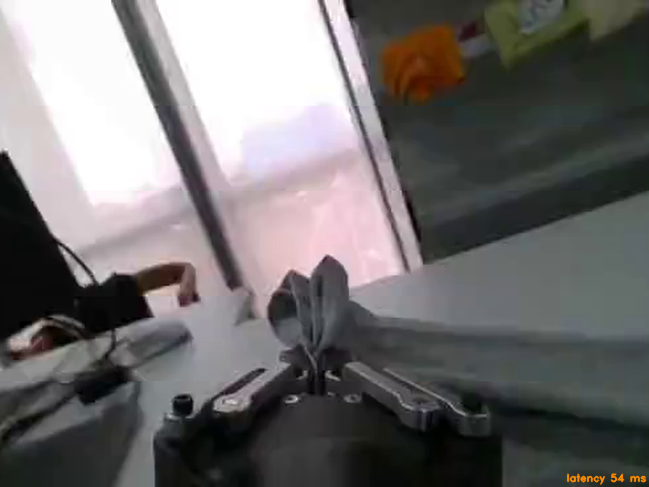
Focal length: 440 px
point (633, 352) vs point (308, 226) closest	Point (633, 352)
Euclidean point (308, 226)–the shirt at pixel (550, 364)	1.45 m
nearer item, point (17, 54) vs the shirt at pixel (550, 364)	The shirt at pixel (550, 364)
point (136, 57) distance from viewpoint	1.61 m
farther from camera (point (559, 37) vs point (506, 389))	Point (559, 37)
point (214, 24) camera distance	1.59 m
